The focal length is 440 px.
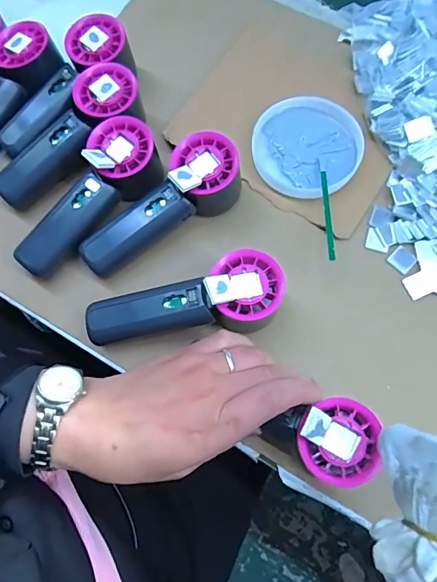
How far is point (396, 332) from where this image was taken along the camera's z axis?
0.371 metres

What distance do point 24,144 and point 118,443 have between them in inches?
11.31

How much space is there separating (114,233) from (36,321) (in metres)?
0.106

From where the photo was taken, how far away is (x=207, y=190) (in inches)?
14.15

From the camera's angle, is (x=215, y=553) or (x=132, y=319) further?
(x=215, y=553)

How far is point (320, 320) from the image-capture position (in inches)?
14.57

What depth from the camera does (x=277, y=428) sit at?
1.058 feet

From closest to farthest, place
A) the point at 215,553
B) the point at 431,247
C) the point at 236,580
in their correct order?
1. the point at 431,247
2. the point at 215,553
3. the point at 236,580

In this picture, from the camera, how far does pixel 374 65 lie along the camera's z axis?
43.4 centimetres

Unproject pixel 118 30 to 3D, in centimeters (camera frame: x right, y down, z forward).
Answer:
(-9.2, -24.1, 40.7)

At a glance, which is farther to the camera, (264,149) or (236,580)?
(236,580)

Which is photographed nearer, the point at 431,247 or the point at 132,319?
the point at 132,319

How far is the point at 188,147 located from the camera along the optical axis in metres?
0.372

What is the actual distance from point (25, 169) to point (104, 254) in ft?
0.373

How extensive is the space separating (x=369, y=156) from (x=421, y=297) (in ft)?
0.474

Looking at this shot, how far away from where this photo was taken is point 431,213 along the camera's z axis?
39.2 cm

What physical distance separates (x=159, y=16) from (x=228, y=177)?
248 millimetres

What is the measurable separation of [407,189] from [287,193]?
109 mm

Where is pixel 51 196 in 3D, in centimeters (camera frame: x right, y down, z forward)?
(-15.6, -8.8, 41.0)

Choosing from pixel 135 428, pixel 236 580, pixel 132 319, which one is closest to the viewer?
pixel 135 428

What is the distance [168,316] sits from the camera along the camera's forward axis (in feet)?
1.116

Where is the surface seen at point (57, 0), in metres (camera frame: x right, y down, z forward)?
(-0.181, -0.327, 0.496)

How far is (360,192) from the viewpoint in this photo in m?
0.407
